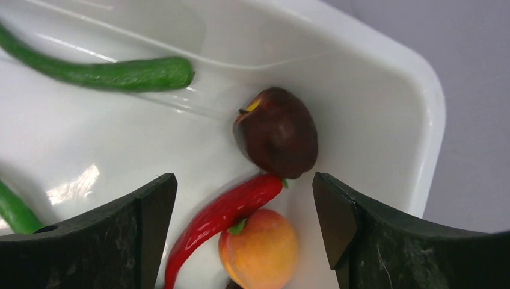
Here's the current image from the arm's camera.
Q: Jaw opening for the dark red-brown fruit @ (275, 132)?
A: 8.1 centimetres
Q: Judging from the image, how far is the dark red-brown fruit @ (275, 132) from the green toy vegetable @ (158, 74)?
A: 10.6 centimetres
